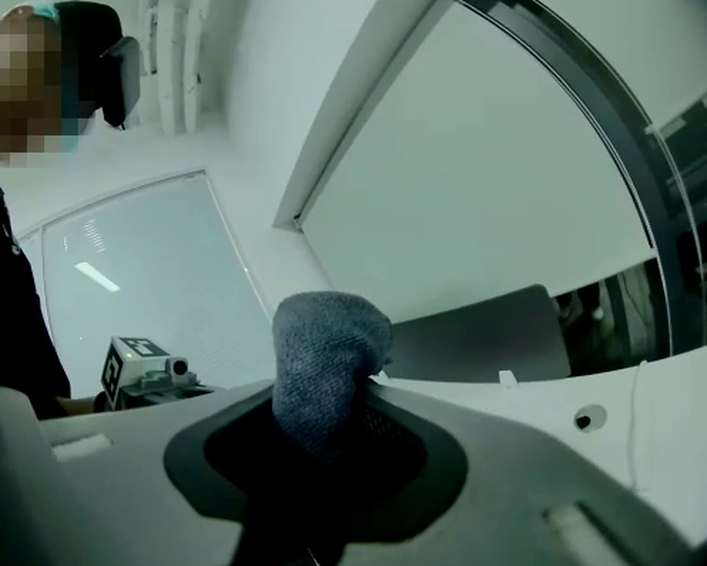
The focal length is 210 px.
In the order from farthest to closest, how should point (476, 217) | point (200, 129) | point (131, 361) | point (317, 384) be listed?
point (200, 129) > point (476, 217) > point (131, 361) > point (317, 384)

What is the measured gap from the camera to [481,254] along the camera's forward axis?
0.604 m

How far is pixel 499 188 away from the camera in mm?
500

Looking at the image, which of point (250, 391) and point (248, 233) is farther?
point (248, 233)

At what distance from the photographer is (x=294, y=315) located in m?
0.091

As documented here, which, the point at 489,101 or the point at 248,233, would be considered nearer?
the point at 489,101

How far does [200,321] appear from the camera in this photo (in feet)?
2.701

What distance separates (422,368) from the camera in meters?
0.703

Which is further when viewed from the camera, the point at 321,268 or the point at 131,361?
the point at 321,268

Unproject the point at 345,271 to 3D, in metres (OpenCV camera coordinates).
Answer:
(-0.039, -0.059, 1.107)

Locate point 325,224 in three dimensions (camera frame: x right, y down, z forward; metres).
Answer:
(-0.141, -0.304, 1.083)

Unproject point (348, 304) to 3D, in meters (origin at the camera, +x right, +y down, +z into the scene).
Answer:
(-0.002, 0.010, 0.100)

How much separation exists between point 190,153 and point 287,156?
2.192 feet

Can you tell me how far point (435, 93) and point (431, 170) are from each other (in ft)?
0.757

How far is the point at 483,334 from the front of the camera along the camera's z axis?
1.591ft

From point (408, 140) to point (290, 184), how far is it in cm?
54.6

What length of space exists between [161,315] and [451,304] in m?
1.195

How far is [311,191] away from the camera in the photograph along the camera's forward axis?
1.027 meters

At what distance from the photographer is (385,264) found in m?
0.892

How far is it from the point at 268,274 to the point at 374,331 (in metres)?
1.007

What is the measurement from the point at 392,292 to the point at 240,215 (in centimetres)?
84.7

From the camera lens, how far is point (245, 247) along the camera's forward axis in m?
0.975

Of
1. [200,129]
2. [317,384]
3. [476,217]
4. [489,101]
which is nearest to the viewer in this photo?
[317,384]
